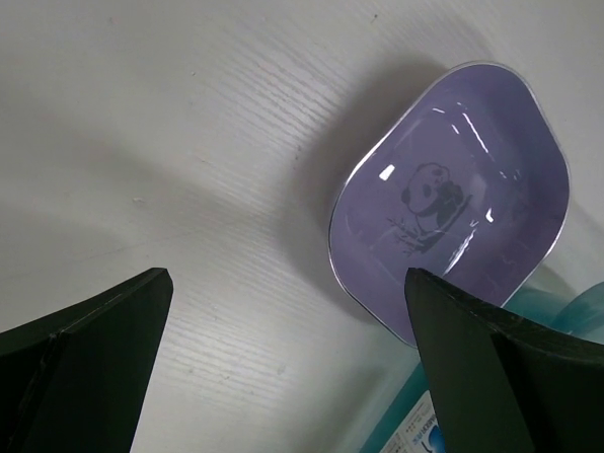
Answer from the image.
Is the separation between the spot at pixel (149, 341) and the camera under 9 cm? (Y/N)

N

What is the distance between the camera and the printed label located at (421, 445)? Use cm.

23.6 cm

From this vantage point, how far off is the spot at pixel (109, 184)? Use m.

0.180 m

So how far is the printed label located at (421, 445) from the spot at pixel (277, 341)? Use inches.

4.3 in

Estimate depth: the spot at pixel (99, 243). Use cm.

18.6 cm

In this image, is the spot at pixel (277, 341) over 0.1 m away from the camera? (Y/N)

Y

